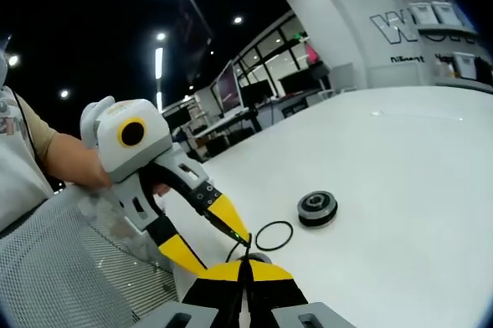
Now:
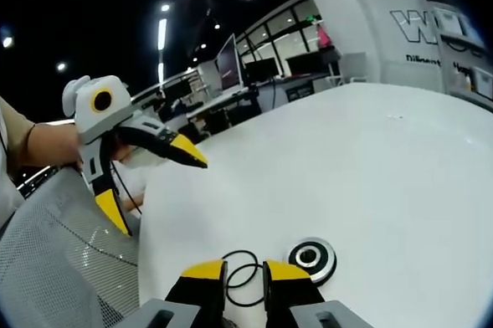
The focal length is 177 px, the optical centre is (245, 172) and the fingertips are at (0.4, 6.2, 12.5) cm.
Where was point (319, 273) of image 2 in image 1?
[324, 209]
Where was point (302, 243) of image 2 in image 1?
[309, 195]
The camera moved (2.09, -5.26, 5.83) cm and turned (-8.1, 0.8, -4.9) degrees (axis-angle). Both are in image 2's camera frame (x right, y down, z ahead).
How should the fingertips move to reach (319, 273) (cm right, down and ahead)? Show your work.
Match in image 1: (324, 209)
Lens distortion: too large to triangulate
Depth ≈ 10.4 cm
Right of the camera ≈ 5.3 cm
Down from the camera ≈ 7.2 cm
From the fingertips = (right, down, depth) − fingertips = (5.3, 7.2, 10.4) − (0.4, 6.2, 12.5) = (4.9, 1.0, -2.1) cm
If I closed now, would that point be between the fingertips? maybe
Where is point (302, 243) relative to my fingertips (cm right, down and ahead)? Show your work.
Match in image 1: (309, 195)
Lens distortion: small
With the camera's turn undone = (309, 195) rotated by (8.1, -0.8, 4.9) degrees = (304, 175)
Parallax in y = 175 − 243 = -68 px
Pixels from centre = 175 − 172 = 3 px
Depth = (focal length × move down − pixels from centre × move ahead) / parallax = (177 × (-5.26) − 3 × 5.83) / (-68) = (-931.02 − 17.49) / (-68) = -948.51 / (-68) = 13.9 cm
Right of the camera ≈ 5.0 cm
Down from the camera ≈ 6.1 cm
From the fingertips = (right, down, depth) − fingertips = (5.0, 6.1, 13.9) − (0.4, 6.2, 12.5) = (4.6, -0.1, 1.4) cm
If I closed now, would that point be between the fingertips? maybe
